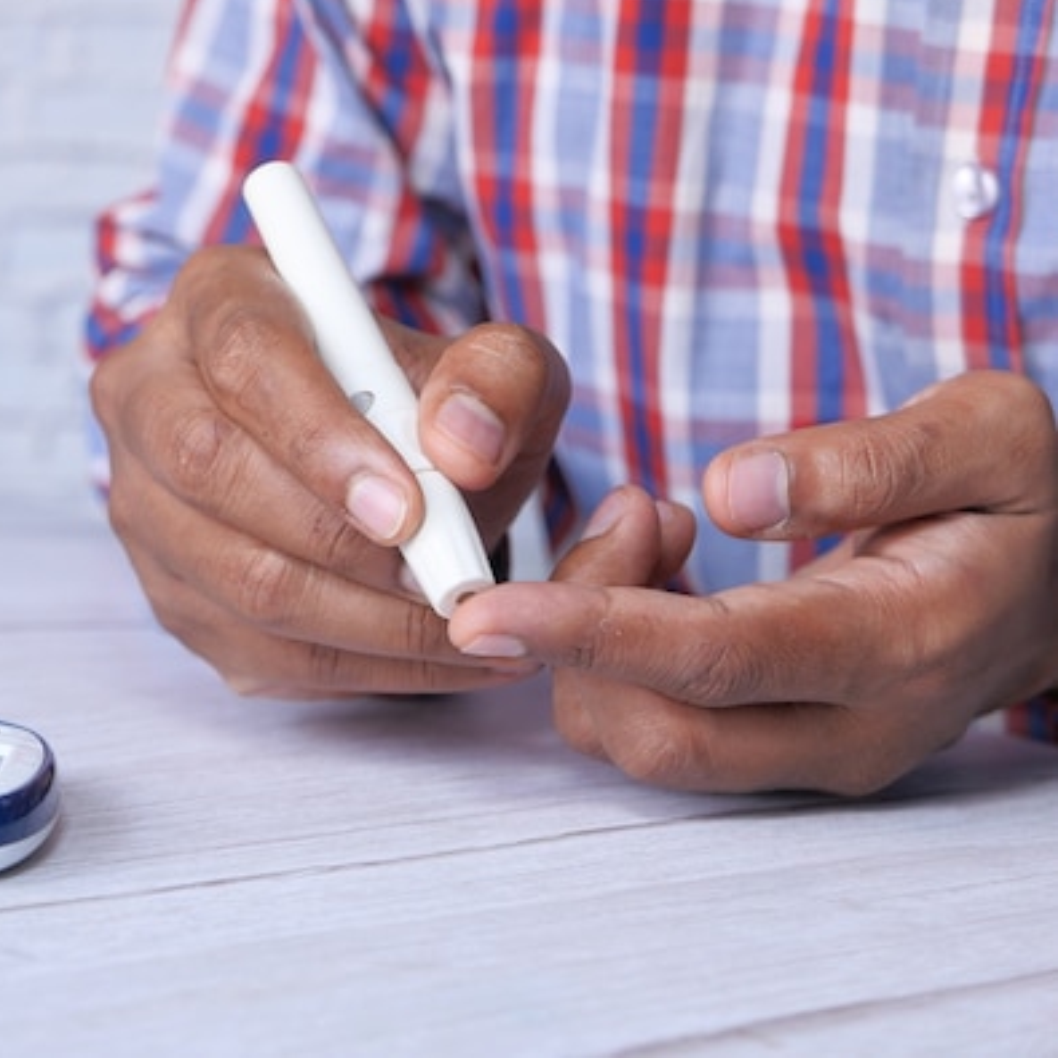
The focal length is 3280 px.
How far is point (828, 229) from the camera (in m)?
0.939
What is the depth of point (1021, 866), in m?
0.701
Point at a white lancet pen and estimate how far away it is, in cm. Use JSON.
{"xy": [368, 376], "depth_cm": 75.3}
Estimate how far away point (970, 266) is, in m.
0.889
